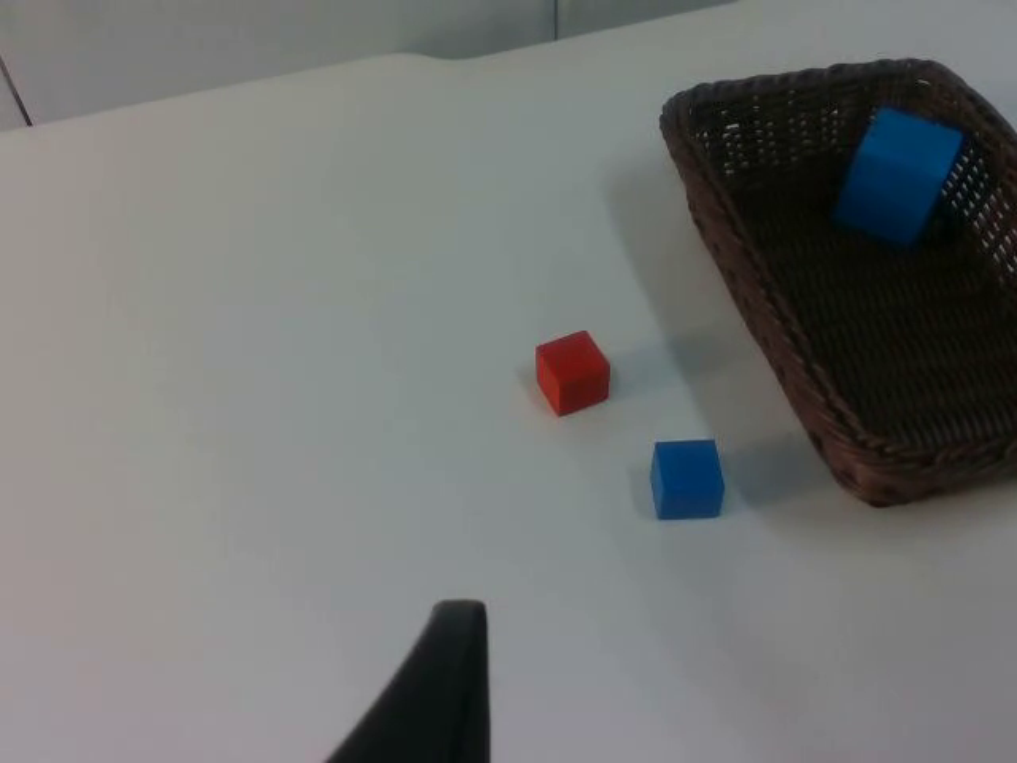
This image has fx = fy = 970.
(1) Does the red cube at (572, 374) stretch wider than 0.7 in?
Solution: yes
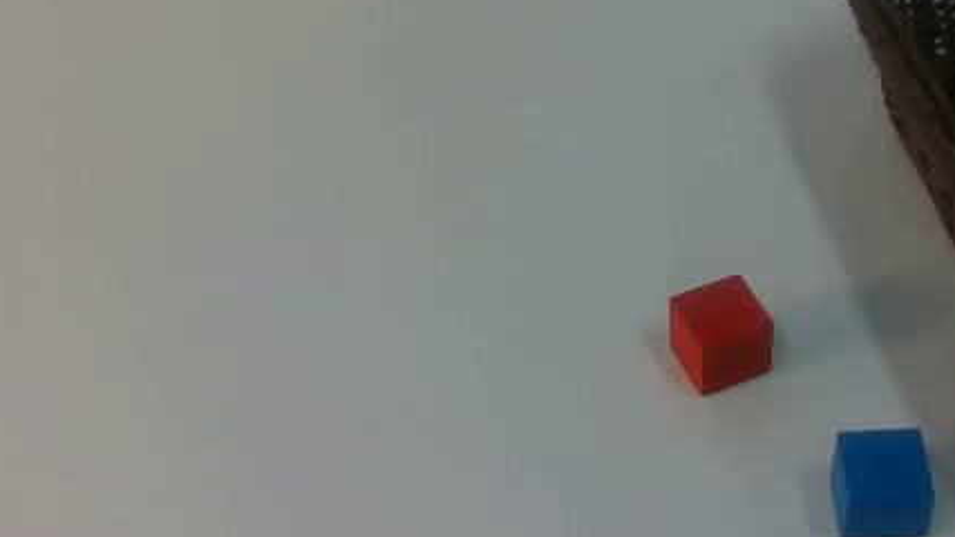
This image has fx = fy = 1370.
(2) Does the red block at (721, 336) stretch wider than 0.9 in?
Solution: yes
